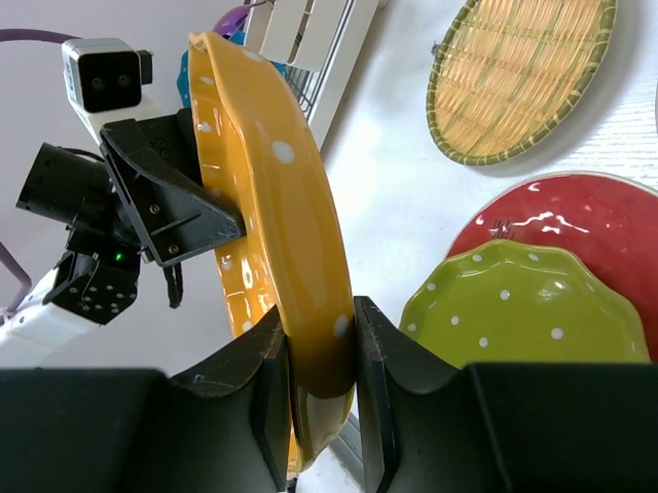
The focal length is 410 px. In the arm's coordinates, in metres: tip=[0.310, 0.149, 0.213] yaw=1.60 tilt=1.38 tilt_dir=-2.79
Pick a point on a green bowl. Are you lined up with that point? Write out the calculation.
Green bowl: pixel (506, 300)
Going straight down, the gripper lands at: (598, 333)
Error right in the image ≈ -0.058 m
Error up in the image ≈ 0.030 m
Image right, in the arm's axes = (cos(yaw), sin(yaw)) = (cos(1.60), sin(1.60)) = (-0.029, 1.000)
Image up, in the arm's axes = (-sin(yaw), cos(yaw)) = (-1.000, -0.029)
Move = error right × image right + error up × image up = -0.058 × (-0.029, 1.000) + 0.030 × (-1.000, -0.029) = (-0.028, -0.059) m
New position = tip + move = (0.310, 0.149) + (-0.028, -0.059) = (0.282, 0.090) m
Length of the move = √((-0.028)² + (-0.059)²) = 0.065 m
Lined up (within 0.02 m)? 0.065 ≥ 0.02, so no
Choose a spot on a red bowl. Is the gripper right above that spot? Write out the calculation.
Red bowl: pixel (597, 216)
Going straight down, the gripper lands at: (598, 333)
Error right in the image ≈ 0.013 m
Error up in the image ≈ 0.071 m
Image right, in the arm's axes = (cos(yaw), sin(yaw)) = (cos(1.60), sin(1.60)) = (-0.029, 1.000)
Image up, in the arm's axes = (-sin(yaw), cos(yaw)) = (-1.000, -0.029)
Move = error right × image right + error up × image up = 0.013 × (-0.029, 1.000) + 0.071 × (-1.000, -0.029) = (-0.071, 0.011) m
New position = tip + move = (0.310, 0.149) + (-0.071, 0.011) = (0.239, 0.160) m
Length of the move = √((-0.071)² + 0.011²) = 0.072 m
Lined up (within 0.02 m)? 0.072 ≥ 0.02, so no
